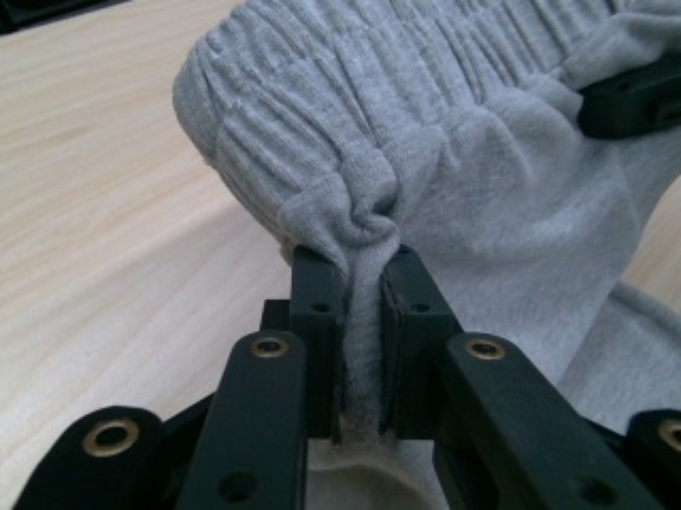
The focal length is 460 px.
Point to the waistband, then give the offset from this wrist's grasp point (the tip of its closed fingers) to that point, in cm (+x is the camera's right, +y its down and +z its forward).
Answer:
[394,73], offset (1.0, -5.0, -0.6)

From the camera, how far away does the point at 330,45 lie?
0.343 ft

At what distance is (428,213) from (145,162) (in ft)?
0.64

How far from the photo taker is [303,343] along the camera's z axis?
0.07 metres

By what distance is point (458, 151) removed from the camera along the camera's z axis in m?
0.11

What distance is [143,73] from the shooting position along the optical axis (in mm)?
299

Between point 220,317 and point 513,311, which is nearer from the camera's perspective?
point 513,311

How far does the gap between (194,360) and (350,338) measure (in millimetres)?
122

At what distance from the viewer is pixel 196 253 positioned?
223mm

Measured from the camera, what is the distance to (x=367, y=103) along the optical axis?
0.10 m

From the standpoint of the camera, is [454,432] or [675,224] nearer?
[454,432]

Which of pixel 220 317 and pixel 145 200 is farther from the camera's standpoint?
pixel 145 200

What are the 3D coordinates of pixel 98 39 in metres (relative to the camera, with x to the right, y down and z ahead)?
(-0.170, -0.152, 0.314)

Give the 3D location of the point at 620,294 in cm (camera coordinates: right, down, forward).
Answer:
(14.4, 2.0, 24.6)

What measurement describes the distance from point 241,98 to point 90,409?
5.61 inches

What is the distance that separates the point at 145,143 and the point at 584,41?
0.22 metres

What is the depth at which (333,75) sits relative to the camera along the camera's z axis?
10.0cm

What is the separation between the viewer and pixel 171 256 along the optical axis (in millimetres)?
220
